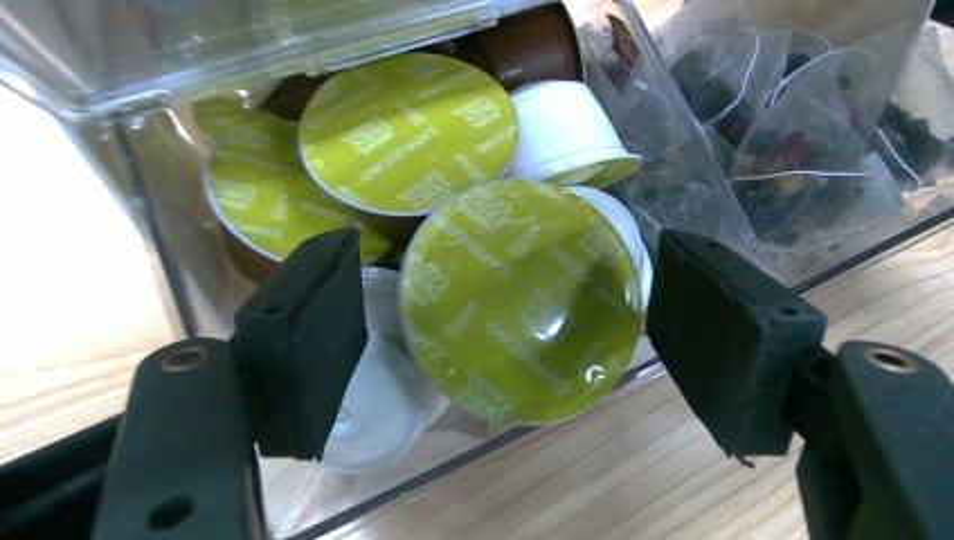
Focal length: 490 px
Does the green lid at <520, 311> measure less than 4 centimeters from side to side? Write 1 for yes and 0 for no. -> 0
